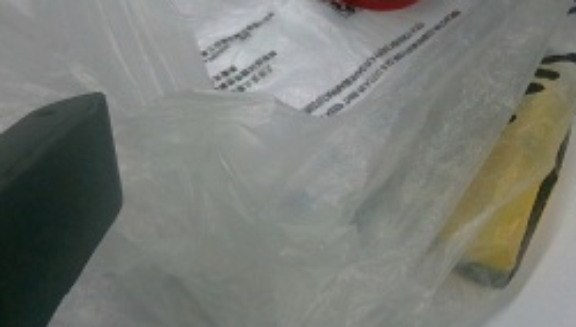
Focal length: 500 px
<question>Are the camera and the packet located at <508, 185> separated by more than 200 mm? Answer yes or no.</question>
<answer>No</answer>
<question>Are the camera and point <561, 183> separated by more than 100 mm? Answer yes or no.</question>
<answer>Yes</answer>
<question>Are the camera and point <461, 210> separated by more than 80 mm? Answer yes or no.</question>
<answer>Yes</answer>
<question>Are the camera and point <505, 245> separated by more than 250 mm? Answer yes or no.</question>
<answer>No</answer>
